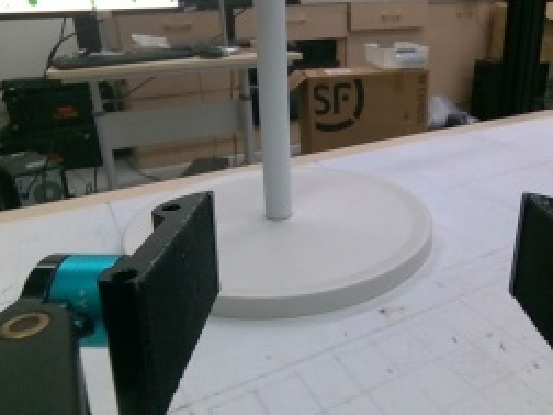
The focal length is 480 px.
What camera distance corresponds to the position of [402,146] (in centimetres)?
51.7

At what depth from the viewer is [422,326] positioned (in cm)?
23.0

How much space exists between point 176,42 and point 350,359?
2.00 m

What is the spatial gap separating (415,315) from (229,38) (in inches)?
75.57

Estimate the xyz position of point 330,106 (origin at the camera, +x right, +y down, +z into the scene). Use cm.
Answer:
(21.8, -40.2, 188.2)

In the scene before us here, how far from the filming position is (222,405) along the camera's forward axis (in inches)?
7.68

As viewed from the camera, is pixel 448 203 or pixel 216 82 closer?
pixel 448 203

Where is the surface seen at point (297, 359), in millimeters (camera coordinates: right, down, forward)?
(10, 68, 216)

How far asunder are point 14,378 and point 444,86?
341.1cm

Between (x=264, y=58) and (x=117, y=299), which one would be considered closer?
(x=117, y=299)

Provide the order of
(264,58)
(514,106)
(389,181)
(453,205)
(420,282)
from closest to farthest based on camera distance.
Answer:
(420,282) → (264,58) → (453,205) → (389,181) → (514,106)

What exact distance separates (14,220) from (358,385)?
0.31 metres

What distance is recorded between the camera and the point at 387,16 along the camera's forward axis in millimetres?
2812

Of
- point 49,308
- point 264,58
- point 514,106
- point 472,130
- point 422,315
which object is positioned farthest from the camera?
point 514,106

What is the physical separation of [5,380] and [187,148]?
8.863ft

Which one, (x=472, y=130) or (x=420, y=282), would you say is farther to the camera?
(x=472, y=130)

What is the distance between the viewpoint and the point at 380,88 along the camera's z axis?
1892 millimetres

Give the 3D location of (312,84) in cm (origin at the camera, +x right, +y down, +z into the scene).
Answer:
(14.4, -47.7, 183.8)

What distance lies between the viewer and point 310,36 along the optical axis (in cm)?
265.5

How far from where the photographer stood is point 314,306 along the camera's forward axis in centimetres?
24.6

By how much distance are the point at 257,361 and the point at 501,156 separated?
36.0 cm

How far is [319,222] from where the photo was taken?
32.3cm

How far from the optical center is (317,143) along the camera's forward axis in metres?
1.93
